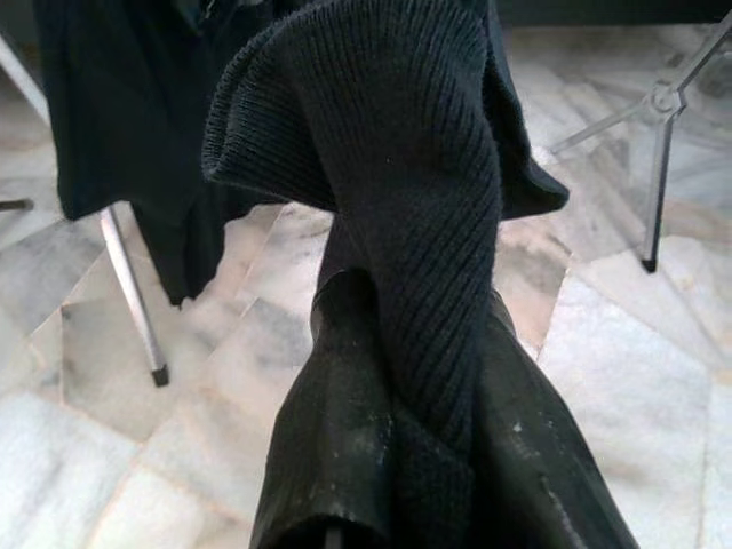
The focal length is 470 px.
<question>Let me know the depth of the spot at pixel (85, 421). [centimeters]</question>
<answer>Around 78.3 cm.</answer>
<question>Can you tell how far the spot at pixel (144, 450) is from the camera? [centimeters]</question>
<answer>Around 76.7 cm.</answer>
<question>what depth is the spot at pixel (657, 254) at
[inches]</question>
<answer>Around 42.4 in.</answer>
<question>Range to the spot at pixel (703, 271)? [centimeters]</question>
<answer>Around 111.4 cm.</answer>
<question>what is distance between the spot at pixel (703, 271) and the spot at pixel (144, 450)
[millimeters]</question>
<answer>Around 1270 mm.</answer>
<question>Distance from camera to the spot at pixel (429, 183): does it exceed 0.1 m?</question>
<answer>No.</answer>
